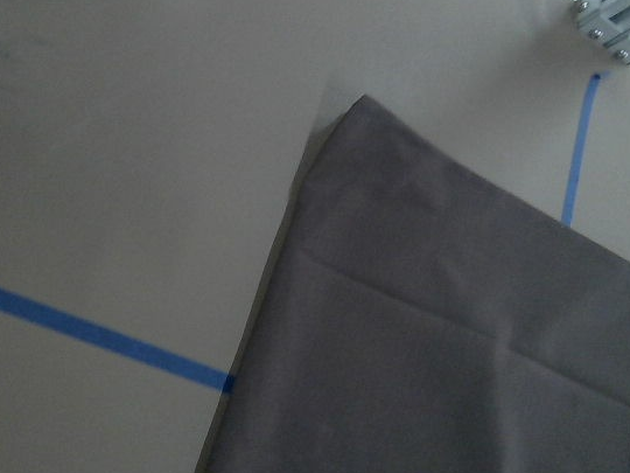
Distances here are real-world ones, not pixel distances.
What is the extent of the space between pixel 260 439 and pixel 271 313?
0.218ft

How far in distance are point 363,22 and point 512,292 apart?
21.2 centimetres

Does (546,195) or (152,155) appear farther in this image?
(546,195)

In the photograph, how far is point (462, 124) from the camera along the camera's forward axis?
15.41 inches

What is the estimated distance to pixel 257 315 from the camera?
300 millimetres

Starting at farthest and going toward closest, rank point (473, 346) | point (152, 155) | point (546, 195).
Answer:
point (546, 195) → point (473, 346) → point (152, 155)

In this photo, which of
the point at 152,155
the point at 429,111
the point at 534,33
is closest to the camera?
the point at 152,155

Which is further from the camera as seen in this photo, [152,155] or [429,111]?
[429,111]

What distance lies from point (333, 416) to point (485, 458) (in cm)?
11.2

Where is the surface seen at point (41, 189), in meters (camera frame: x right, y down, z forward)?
(-0.135, -0.023, 0.267)

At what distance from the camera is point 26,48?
0.908 ft

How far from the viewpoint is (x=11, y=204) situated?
0.854 feet

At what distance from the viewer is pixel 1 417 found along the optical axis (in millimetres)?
242

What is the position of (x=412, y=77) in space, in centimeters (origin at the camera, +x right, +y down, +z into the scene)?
(6.8, -11.1, 38.0)

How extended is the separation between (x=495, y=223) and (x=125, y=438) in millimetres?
273

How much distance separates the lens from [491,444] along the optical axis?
34.7 centimetres

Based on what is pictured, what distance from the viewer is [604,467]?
0.382m

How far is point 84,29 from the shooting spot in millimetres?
291

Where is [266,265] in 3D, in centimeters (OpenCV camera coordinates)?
(-2.8, 1.7, 30.8)

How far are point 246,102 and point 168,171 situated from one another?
0.065 m

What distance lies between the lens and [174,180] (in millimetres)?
296

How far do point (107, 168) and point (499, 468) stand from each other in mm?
298
